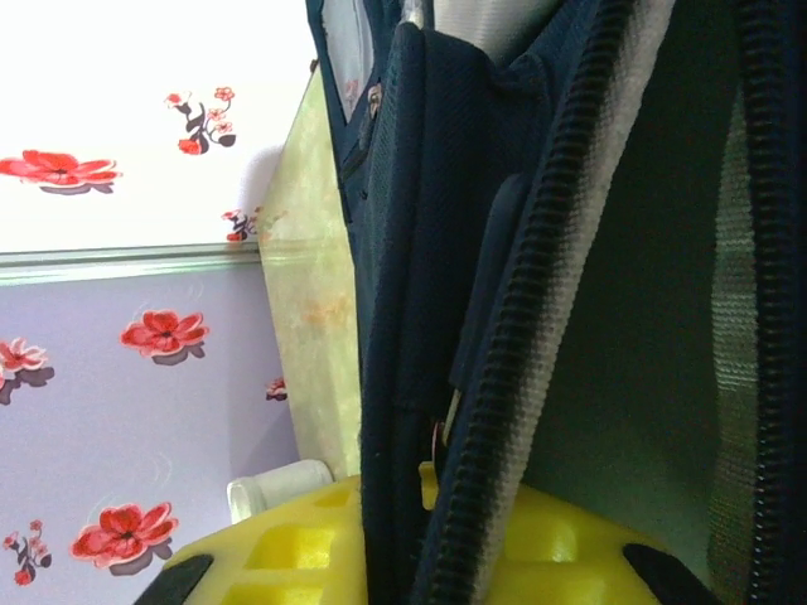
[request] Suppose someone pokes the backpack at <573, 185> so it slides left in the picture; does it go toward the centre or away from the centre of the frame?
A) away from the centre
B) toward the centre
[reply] B
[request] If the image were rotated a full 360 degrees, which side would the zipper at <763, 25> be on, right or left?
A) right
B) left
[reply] A
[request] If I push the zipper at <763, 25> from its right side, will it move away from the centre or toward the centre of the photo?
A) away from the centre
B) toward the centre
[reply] B
